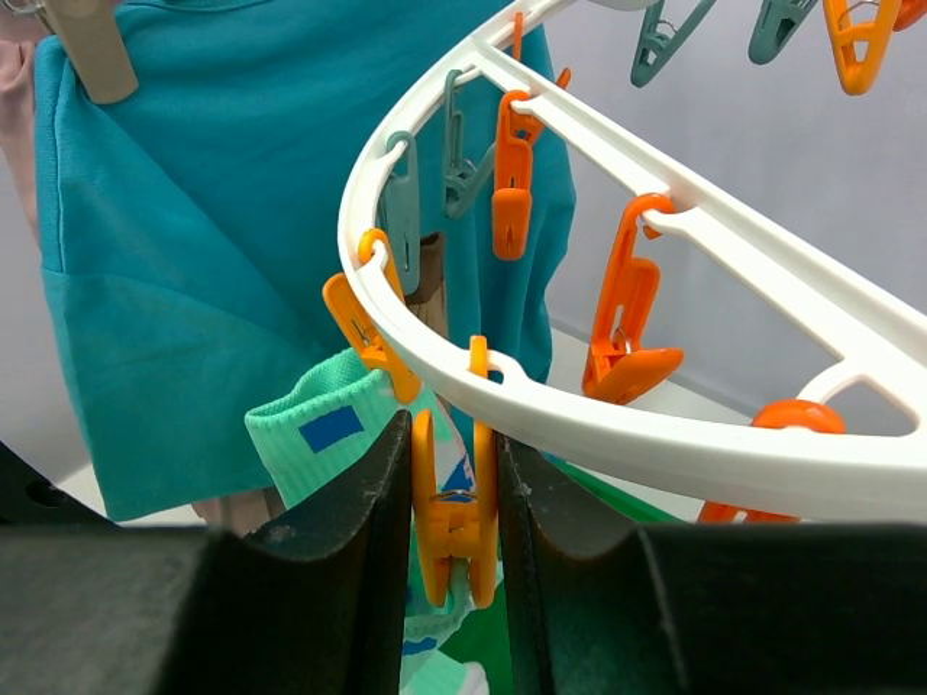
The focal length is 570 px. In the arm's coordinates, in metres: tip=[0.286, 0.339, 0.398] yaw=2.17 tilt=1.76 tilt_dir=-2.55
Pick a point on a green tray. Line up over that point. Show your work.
Green tray: at (481, 643)
Going straight down, the gripper lands at: (453, 427)
Gap right in the picture ≈ 0.006 m
Gap up in the picture ≈ 0.107 m (measured in the arm's xy plane; from this camera angle, the point appears below the landing spot)
Picture right, in the arm's axes = (cos(yaw), sin(yaw)) = (cos(2.17), sin(2.17)) = (-0.564, 0.826)
Picture up, in the arm's axes = (-sin(yaw), cos(yaw)) = (-0.826, -0.564)
Move = gap right × picture right + gap up × picture up = 0.006 × (-0.564, 0.826) + 0.107 × (-0.826, -0.564) = (-0.092, -0.055) m
Target = tip + move = (0.286, 0.339) + (-0.092, -0.055) = (0.194, 0.284) m
Distance to move = √((-0.092)² + (-0.055)²) = 0.107 m
Lined up to begin with (within 0.02 m)? 0.107 ≥ 0.02, so no
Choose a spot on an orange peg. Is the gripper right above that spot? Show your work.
Orange peg: at (623, 369)
Going straight down, the gripper lands at: (453, 427)
Gap right in the picture ≈ 0.042 m
Gap up in the picture ≈ 0.000 m
Picture right, in the arm's axes = (cos(yaw), sin(yaw)) = (cos(2.17), sin(2.17)) = (-0.564, 0.826)
Picture up, in the arm's axes = (-sin(yaw), cos(yaw)) = (-0.826, -0.564)
Move = gap right × picture right + gap up × picture up = 0.042 × (-0.564, 0.826) + 0.000 × (-0.826, -0.564) = (-0.024, 0.035) m
Target = tip + move = (0.286, 0.339) + (-0.024, 0.035) = (0.262, 0.374) m
Distance to move = √((-0.024)² + 0.035²) = 0.042 m
Lined up (within 0.02 m)? 0.042 ≥ 0.02, so no
